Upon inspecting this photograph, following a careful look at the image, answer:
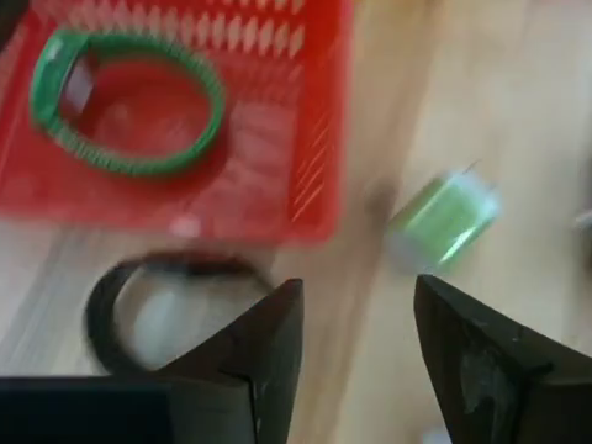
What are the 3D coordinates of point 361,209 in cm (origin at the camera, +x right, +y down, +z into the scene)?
(3.0, -0.6, 17.9)

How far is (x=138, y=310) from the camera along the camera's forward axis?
16.4 cm

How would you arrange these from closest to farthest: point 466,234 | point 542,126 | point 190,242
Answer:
point 466,234
point 190,242
point 542,126

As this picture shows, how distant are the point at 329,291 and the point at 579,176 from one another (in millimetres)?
138

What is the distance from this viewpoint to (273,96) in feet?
0.62

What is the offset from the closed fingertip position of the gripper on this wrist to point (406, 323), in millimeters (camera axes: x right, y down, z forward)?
(28, 23, 58)

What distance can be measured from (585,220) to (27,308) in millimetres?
246

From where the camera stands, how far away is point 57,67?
0.501 feet

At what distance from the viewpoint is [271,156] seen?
18.2 cm

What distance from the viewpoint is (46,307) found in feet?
0.54

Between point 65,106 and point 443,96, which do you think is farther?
point 443,96

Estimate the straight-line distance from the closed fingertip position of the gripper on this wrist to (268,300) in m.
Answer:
0.03

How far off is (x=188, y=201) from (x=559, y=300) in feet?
0.56

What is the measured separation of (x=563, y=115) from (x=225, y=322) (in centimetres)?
19.6

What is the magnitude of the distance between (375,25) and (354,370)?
17.1 cm

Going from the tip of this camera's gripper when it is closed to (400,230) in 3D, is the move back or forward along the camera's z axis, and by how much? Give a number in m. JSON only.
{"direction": "forward", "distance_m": 0.043}

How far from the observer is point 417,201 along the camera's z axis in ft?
0.51

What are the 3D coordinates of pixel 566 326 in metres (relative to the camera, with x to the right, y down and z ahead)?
(0.121, 0.046, 0.167)

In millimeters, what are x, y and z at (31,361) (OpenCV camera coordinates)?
(-100, 53, 157)

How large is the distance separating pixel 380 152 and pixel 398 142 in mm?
11

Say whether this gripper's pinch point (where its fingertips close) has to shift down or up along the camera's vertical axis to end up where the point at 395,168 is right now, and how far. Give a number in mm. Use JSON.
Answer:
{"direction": "up", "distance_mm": 45}

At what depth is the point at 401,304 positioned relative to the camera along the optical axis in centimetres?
16.8

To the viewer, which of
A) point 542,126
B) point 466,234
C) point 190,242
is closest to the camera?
point 466,234

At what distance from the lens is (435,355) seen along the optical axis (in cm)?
8.8

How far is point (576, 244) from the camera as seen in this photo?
0.18m

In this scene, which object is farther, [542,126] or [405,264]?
[542,126]
